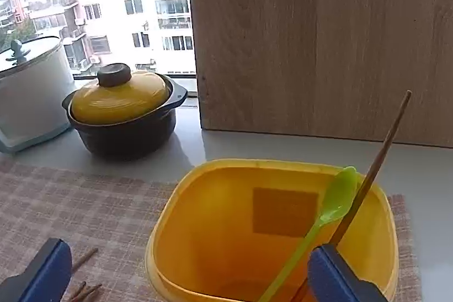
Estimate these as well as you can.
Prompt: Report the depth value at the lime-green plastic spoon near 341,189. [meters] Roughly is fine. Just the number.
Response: 0.21

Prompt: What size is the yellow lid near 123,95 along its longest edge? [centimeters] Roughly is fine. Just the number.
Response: 14

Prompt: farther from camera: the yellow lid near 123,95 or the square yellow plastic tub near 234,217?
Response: yellow lid

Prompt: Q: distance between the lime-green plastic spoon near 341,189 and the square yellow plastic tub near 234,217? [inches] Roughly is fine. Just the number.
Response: 4

